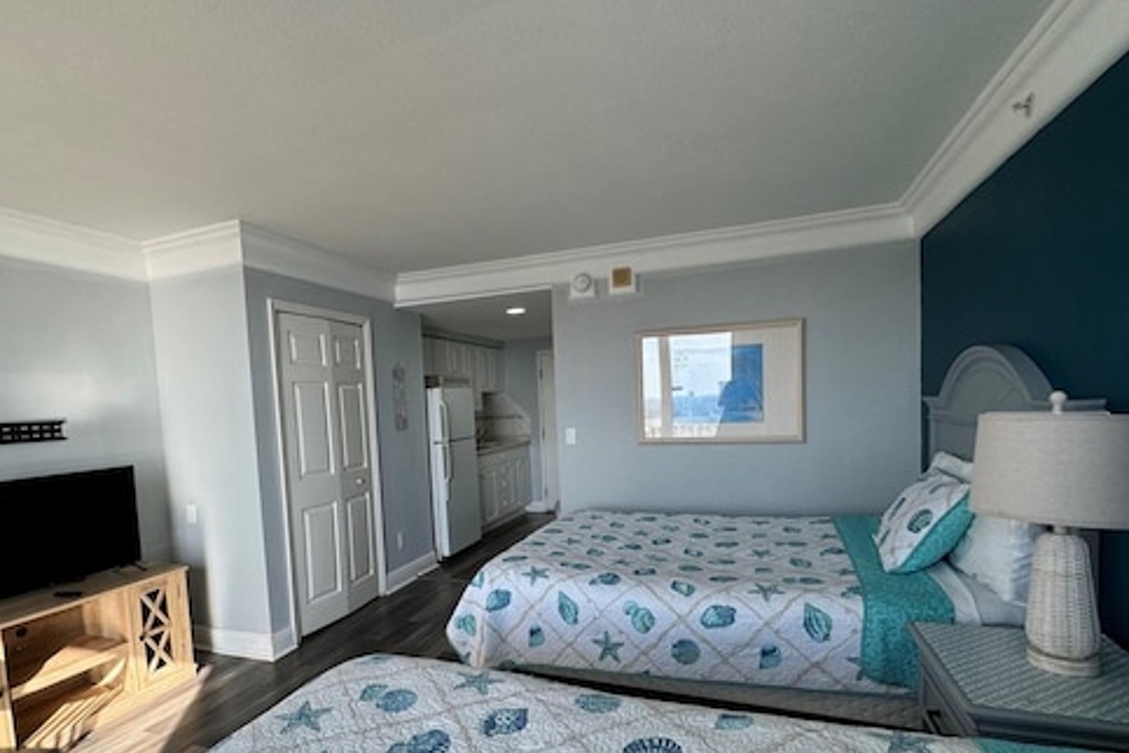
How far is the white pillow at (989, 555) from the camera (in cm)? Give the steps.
Endpoints: (950, 555), (1031, 572)
Real span ≈ 27.0 cm
Span in pixels = √((1031 − 950)² + (572 − 555)²) = 83 px
Focal length ≈ 580 px
Distance from the camera = focal length × real span ÷ span in pixels = 580 × 27.0 ÷ 83 = 188.7 cm
